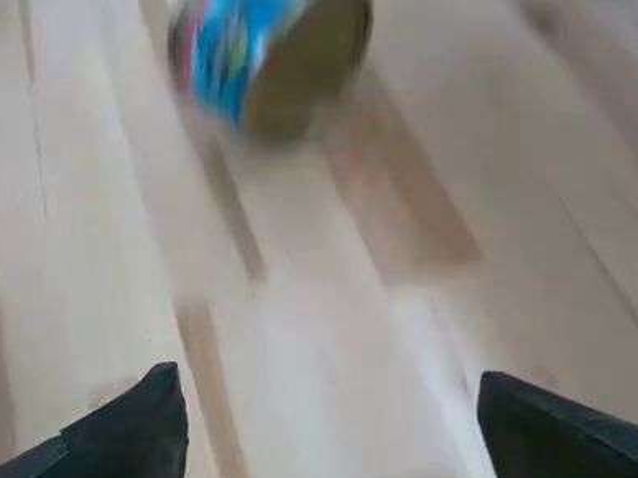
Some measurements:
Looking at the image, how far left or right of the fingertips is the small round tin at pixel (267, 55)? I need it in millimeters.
20 mm left, more or less.

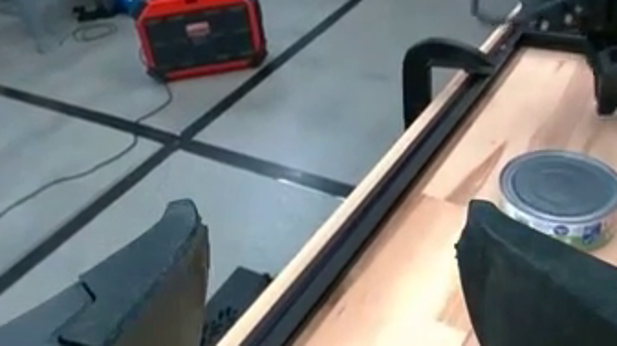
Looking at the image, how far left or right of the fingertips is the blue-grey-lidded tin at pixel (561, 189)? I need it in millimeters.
200 mm right, more or less.

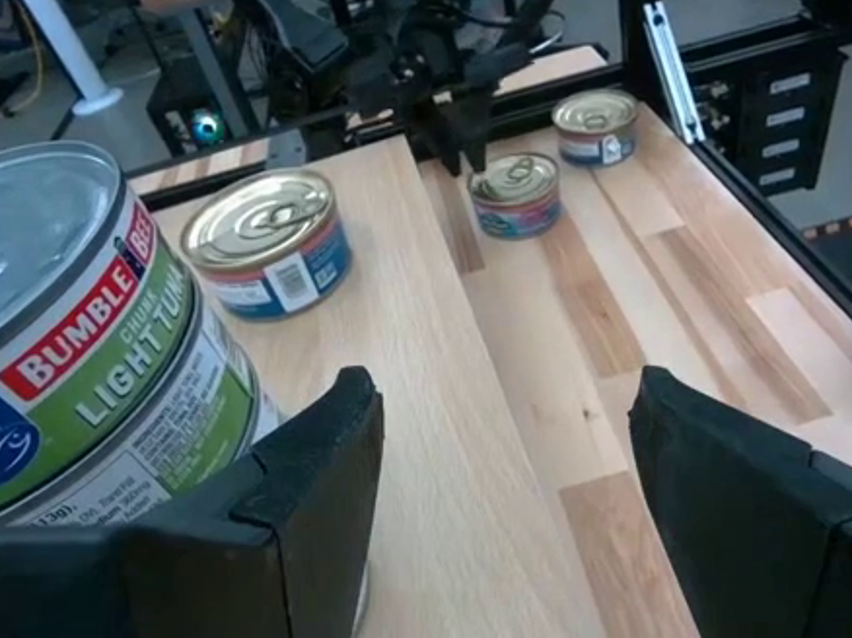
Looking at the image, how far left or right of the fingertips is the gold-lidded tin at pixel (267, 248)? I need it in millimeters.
101 mm left, more or less.

